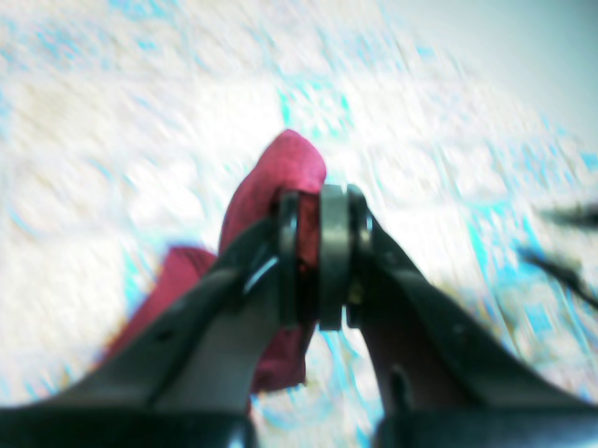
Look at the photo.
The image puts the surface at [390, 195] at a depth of 38.2 cm.
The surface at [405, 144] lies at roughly 41.0 cm from the camera.
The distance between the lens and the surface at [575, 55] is 51.5 cm.
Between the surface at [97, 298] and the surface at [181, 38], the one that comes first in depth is the surface at [97, 298].
